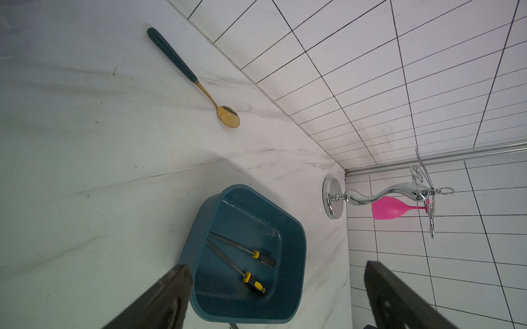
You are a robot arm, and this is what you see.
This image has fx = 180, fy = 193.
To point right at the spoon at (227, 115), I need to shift 3.5 in left and 0.2 in up.
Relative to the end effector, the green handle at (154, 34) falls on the left.
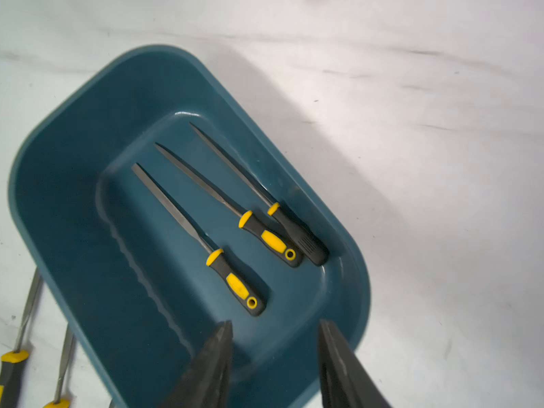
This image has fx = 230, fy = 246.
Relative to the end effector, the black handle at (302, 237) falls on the right.
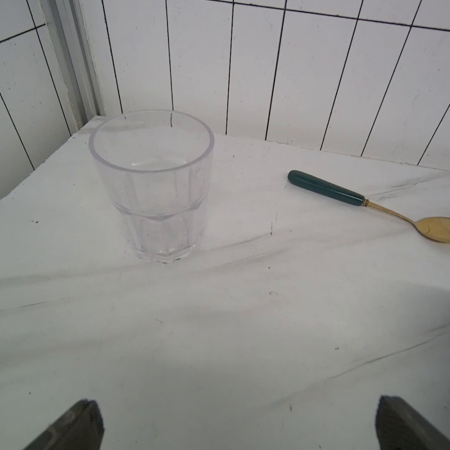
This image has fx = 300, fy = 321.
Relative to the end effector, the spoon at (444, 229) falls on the right.
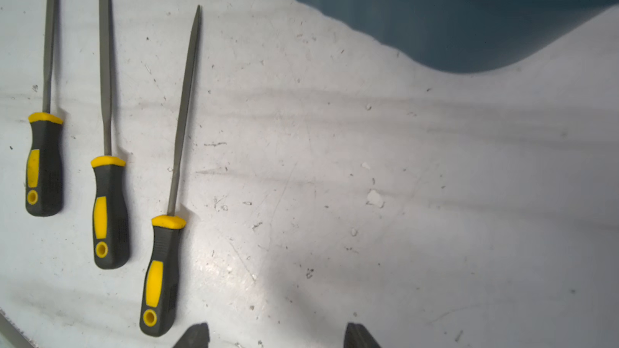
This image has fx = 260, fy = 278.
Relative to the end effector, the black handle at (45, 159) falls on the left.
